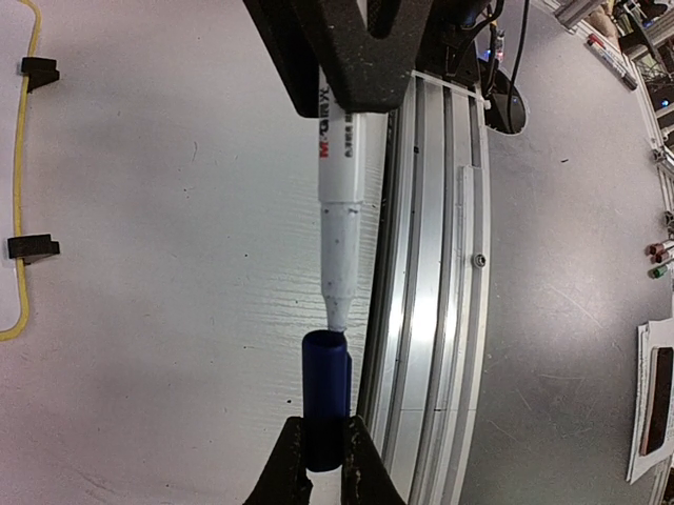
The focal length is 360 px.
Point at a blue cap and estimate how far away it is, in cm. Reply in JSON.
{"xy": [328, 390], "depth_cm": 8.2}
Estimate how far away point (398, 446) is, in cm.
23.3
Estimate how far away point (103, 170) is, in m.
0.227
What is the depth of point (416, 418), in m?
0.240
